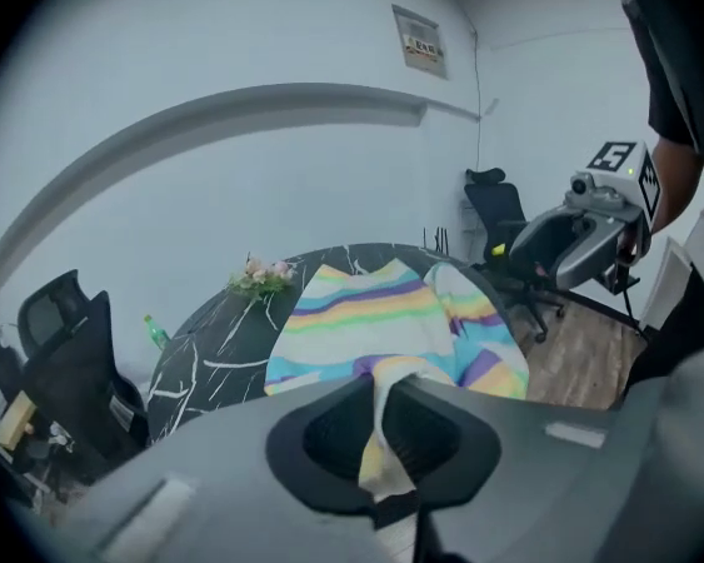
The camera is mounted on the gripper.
From the camera, pixel (340, 177) is more distant than pixel (298, 312) by 60.9 cm.
Between pixel (362, 329) and pixel (360, 235), the object deeper in the scene is pixel (360, 235).
The estimated distance from pixel (298, 312) to pixel (340, 177) is 89.1 cm.
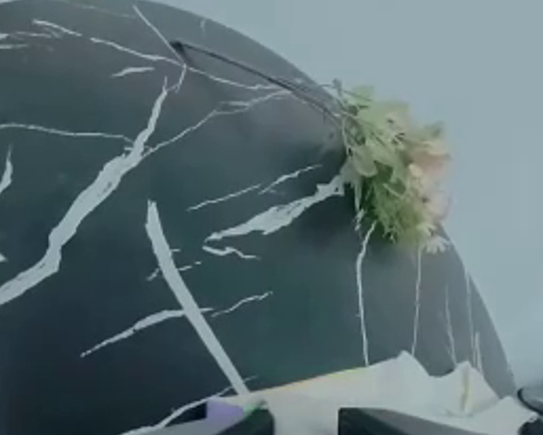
From the camera, pixel (241, 36) is more distant than pixel (246, 150) by 12.9 cm.
Between pixel (235, 222) and pixel (503, 210), the object deeper in the scene is pixel (503, 210).
The estimated distance from pixel (241, 36) to pixel (235, 222) is 27.8 cm.
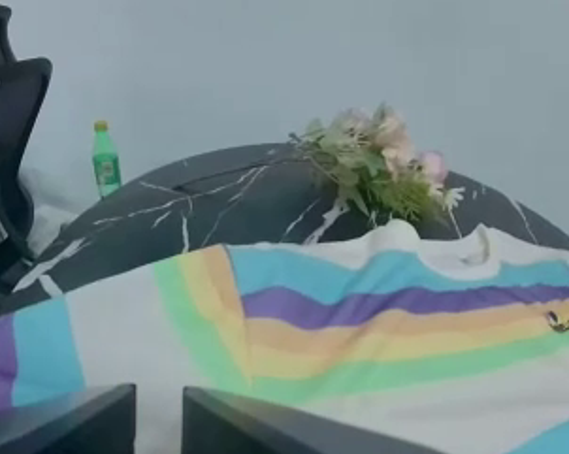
From the camera, pixel (6, 121) is more distant than pixel (349, 181) by 11.8 cm.
Between pixel (253, 187) and pixel (357, 341), the object deeper in the scene is pixel (253, 187).
The estimated distance from pixel (357, 341) to pixel (17, 215) is 99.3 cm.
